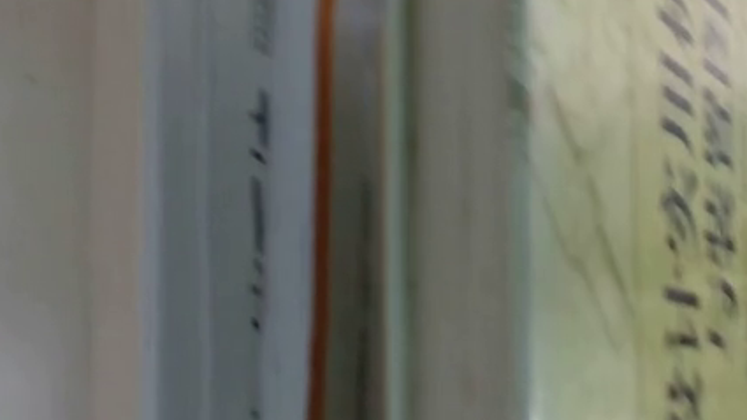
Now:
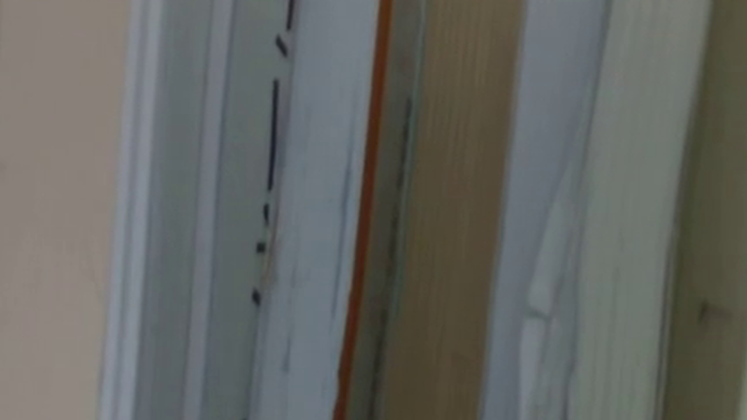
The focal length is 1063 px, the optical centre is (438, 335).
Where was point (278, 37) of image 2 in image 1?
[253, 147]
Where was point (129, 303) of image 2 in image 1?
[152, 325]
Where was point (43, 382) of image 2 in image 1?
[121, 400]
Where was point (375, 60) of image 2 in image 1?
[320, 151]
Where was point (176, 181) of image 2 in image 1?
[181, 245]
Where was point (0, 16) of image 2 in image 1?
[93, 172]
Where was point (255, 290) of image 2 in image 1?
[254, 319]
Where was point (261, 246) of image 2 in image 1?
[255, 289]
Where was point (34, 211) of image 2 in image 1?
[113, 289]
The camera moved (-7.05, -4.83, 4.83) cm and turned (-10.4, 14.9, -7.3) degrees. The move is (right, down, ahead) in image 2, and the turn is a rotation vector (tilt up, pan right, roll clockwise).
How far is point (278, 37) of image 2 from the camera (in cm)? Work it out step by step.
Same point in image 1: (253, 147)
Lens distortion: small
With the camera's turn undone = (253, 147) rotated by (10.4, -14.9, 7.3) degrees = (-29, -132)
Parallax in x = -29 - 278 = -307 px
Pixels from centre = -29 - 438 = -467 px
Depth = (focal length * move right - pixels from centre * move ahead) / parallax = (1063 * (-7.05) - (-467) * 4.83) / (-307) = (-7494.15 - (-2255.61)) / (-307) = -5238.54 / (-307) = 17.1 cm
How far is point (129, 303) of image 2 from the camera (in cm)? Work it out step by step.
Same point in image 1: (152, 325)
Lens distortion: small
With the camera's turn undone = (152, 325) rotated by (10.4, -14.9, 7.3) degrees = (-168, 55)
Parallax in x = -168 - 129 = -297 px
Pixels from centre = -168 - 438 = -606 px
Depth = (focal length * move right - pixels from centre * move ahead) / parallax = (1063 * (-7.05) - (-606) * 4.83) / (-297) = (-7494.15 - (-2926.98)) / (-297) = -4567.17 / (-297) = 15.4 cm
